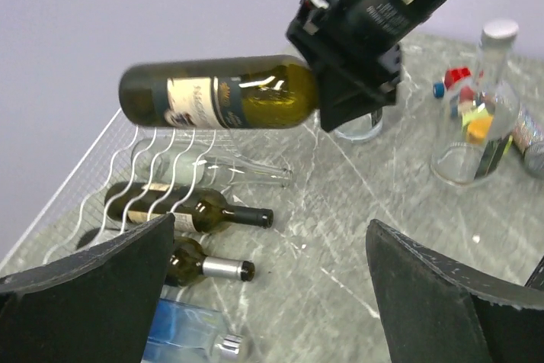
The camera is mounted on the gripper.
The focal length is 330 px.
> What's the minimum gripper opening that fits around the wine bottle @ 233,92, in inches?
About 2.7 inches
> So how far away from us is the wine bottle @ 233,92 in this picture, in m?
About 0.312 meters
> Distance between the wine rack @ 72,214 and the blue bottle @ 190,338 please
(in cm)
About 43.6 centimeters
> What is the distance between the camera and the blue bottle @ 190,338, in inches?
About 16.2 inches
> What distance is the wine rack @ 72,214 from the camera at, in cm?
About 67.6 centimeters
